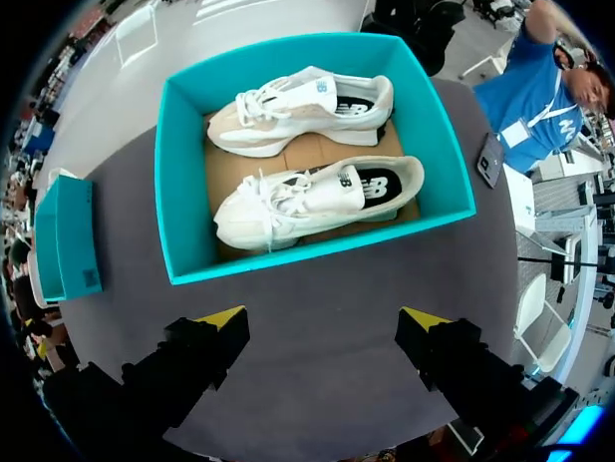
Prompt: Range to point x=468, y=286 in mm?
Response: 330 mm

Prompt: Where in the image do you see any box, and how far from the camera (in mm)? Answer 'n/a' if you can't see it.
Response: x=178, y=189, 240 mm

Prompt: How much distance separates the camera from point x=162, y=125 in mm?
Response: 202 mm

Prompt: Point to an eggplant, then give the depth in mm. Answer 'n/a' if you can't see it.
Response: n/a

